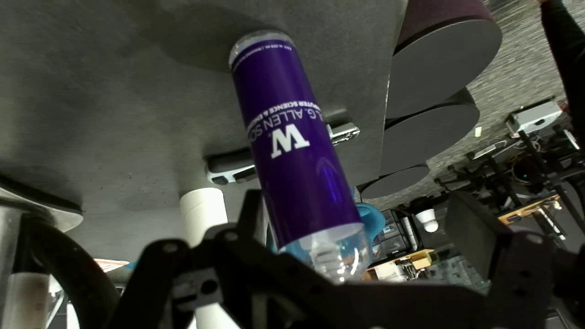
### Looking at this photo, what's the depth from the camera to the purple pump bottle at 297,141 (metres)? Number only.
0.173

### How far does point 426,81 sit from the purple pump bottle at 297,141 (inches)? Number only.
48.0

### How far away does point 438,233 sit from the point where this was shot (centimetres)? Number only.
513.9

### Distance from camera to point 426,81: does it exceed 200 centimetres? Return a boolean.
false

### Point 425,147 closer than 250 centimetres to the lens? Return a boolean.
true

